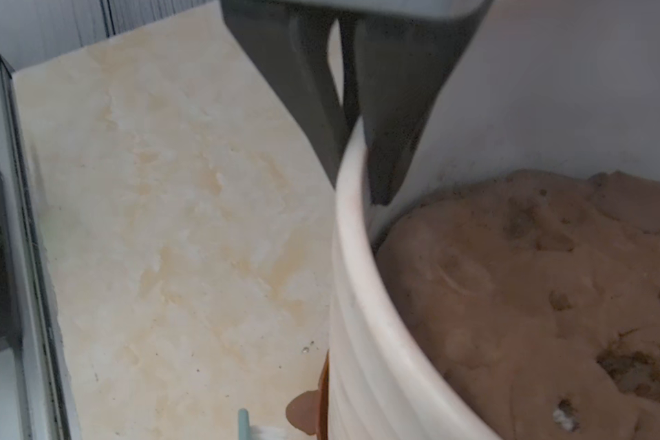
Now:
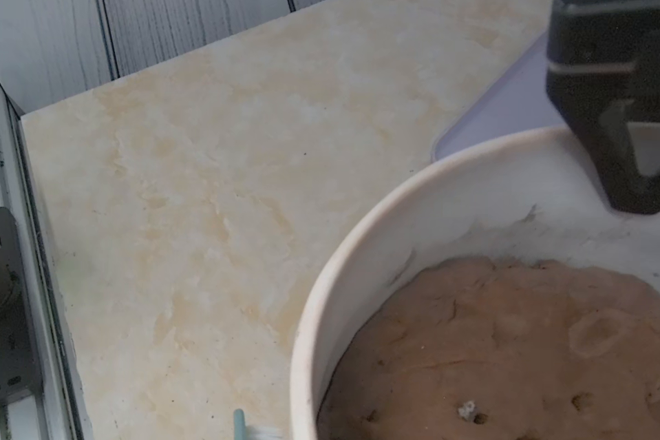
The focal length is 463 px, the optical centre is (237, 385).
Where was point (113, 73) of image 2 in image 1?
[108, 31]
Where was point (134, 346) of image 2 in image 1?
[118, 299]
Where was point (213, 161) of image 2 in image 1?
[207, 116]
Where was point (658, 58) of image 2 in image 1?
moved
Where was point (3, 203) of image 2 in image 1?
out of view
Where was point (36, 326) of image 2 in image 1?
[17, 279]
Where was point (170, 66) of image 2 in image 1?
[167, 24]
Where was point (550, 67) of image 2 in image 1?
moved
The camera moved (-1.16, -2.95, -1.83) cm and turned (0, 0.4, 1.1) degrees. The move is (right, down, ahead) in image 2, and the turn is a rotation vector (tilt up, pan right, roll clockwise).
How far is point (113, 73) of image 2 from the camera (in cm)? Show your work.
In image 1: (108, 31)
Lens distortion: small, but non-square pixels can throw off triangulation
Depth ≈ 58.5 cm
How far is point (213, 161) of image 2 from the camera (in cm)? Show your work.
In image 1: (207, 116)
Lens distortion: small, but non-square pixels can throw off triangulation
Depth ≈ 44.2 cm
